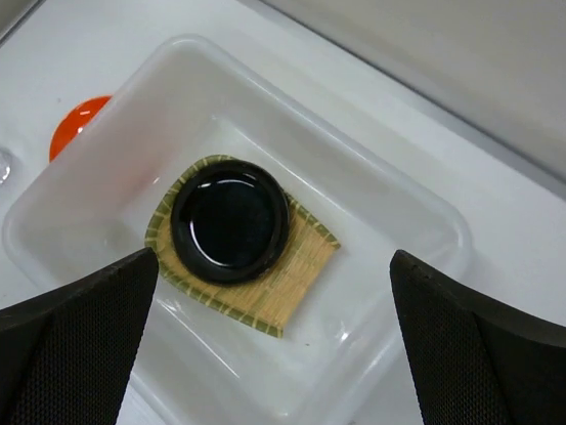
Looking through the camera, the tray located at (349,293) is about 18.6 inches away.
Checking the black plate located at (229,219) against the bin located at (418,204), the one with less depth is the bin.
The distance from the camera to the surface at (556,272) is 17.7 inches.
The vector from the tray located at (349,293) to the bin located at (418,204) has a length of 6.1 inches.
From the viewpoint of this photo, the surface at (75,179) is 17.9 inches away.
From the black plate located at (229,219) to the surface at (292,135) it is 4.9 inches.
